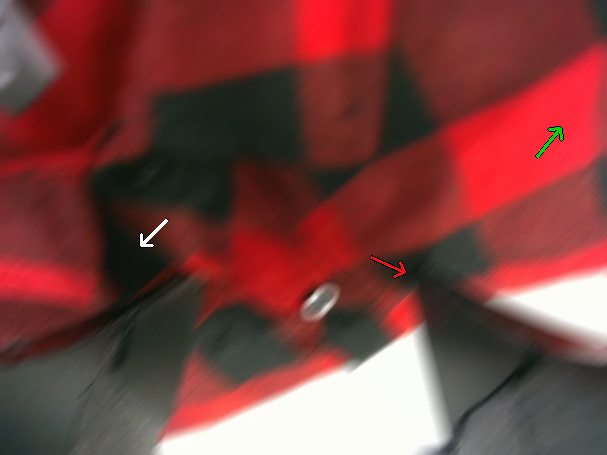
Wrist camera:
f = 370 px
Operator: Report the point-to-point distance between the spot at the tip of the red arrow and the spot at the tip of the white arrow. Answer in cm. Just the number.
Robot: 10
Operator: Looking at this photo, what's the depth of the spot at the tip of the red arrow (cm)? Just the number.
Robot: 14
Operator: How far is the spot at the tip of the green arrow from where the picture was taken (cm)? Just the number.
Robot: 13
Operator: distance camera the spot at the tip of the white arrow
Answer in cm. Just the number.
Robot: 13
